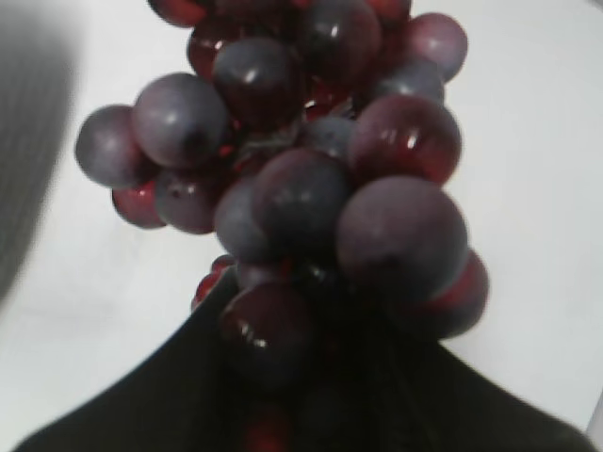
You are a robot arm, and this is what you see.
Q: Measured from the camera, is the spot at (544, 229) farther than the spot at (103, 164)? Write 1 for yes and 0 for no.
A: 1
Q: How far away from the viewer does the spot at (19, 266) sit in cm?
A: 28.7 cm
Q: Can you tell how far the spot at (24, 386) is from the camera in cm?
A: 28.7 cm
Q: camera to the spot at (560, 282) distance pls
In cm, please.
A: 33.2 cm
